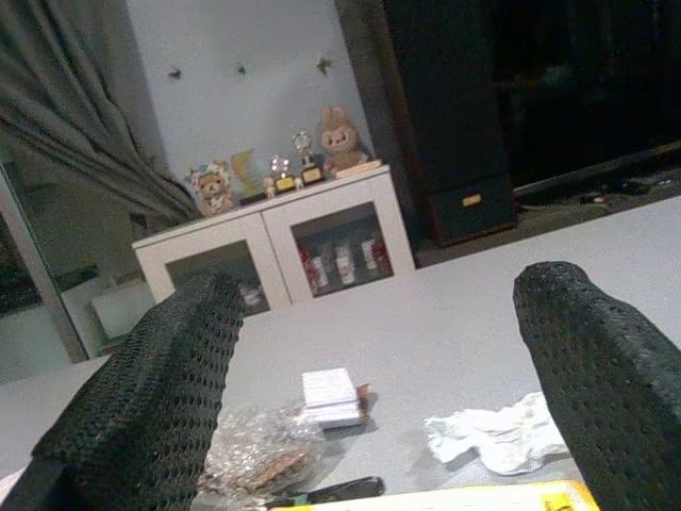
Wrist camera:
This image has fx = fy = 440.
Prompt: Depth of the spot at pixel [149, 431] from the viewer?
Response: Around 2.4 in.

Prompt: Camera distance of the spot at pixel [188, 308]?
Response: It's about 3.1 in away.

Prompt: Tell me whether the spot at pixel [168, 254] is closer to the camera than the spot at pixel [413, 400]. True or false?
Response: false

Prompt: What's the distance from my viewpoint to the spot at pixel [333, 195]?
Response: 45.9 in or so.

